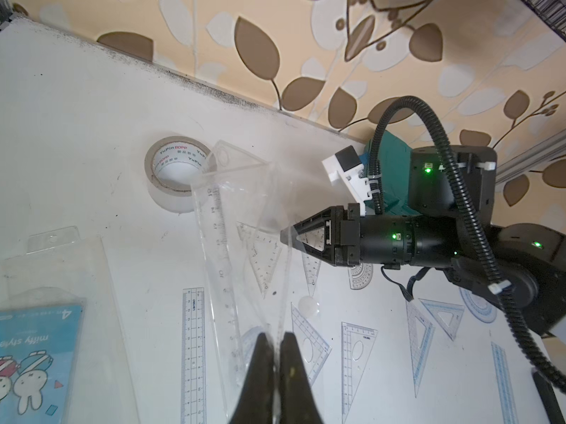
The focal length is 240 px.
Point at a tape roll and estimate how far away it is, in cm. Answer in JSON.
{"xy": [177, 156], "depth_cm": 37.1}
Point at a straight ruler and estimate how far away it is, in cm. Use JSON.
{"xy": [194, 398], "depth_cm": 26.5}
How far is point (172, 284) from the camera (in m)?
0.307
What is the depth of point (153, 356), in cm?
26.8
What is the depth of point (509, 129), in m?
0.592
